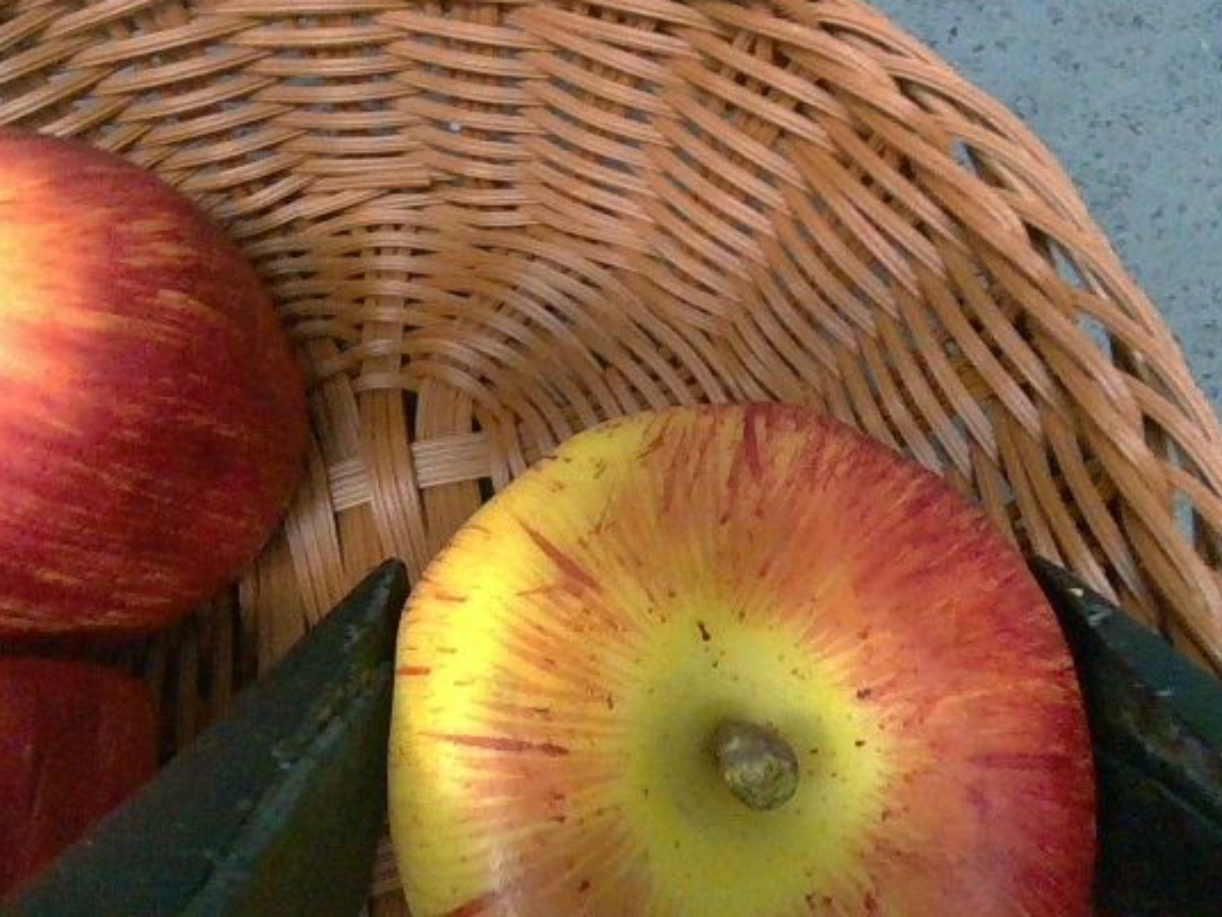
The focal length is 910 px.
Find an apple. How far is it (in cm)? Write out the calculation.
Position in the image: (746, 596)
Opposite edges: (397, 660), (1072, 660)
Size in the image = 1072 - 397 = 675 px
True size ≈ 5.9 cm
Depth = focal length × true size / size in the image = 910 × 5.9 / 675 = 8.0 cm
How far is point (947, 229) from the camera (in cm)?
13.5
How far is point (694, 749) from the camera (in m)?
0.075
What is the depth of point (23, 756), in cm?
9.9
